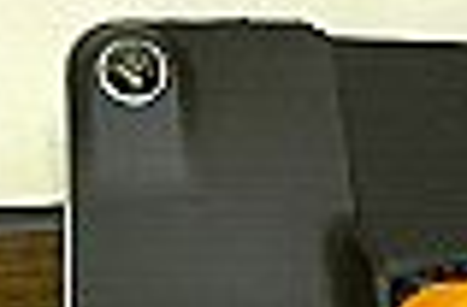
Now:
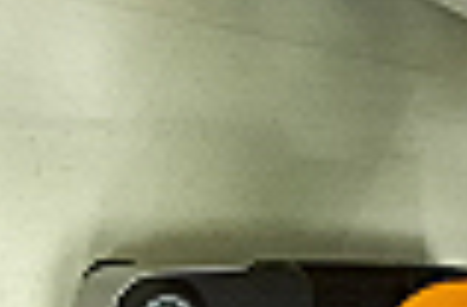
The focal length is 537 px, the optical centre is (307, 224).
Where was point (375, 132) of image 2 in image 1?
out of view
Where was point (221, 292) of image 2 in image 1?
[206, 43]
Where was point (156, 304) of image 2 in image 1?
[118, 42]
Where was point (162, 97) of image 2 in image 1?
out of view
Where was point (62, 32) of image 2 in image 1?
out of view
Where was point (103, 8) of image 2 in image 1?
out of view
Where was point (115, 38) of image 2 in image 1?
out of view
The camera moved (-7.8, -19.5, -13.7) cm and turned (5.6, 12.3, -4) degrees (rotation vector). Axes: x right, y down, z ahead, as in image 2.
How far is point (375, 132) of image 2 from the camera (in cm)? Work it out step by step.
Match in image 1: out of view, so can't triangulate
Depth ≈ 105.4 cm
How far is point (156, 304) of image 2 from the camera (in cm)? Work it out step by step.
Match in image 1: (118, 42)
Lens distortion: small
Corrected for the turn = (118, 42) rotated by (-5.6, -12.3, 4) degrees = (-3, 66)
Disparity in y = 66 - 304 = -238 px
Pixels from centre = 66 - 224 = -158 px
Depth = (focal length × move down - pixels from centre × move ahead) / disparity = (537 × (-19.5) - (-158) × (-13.7)) / (-238) = (-10471.5 - 2164.6) / (-238) = -12636.1 / (-238) = 53.1 cm
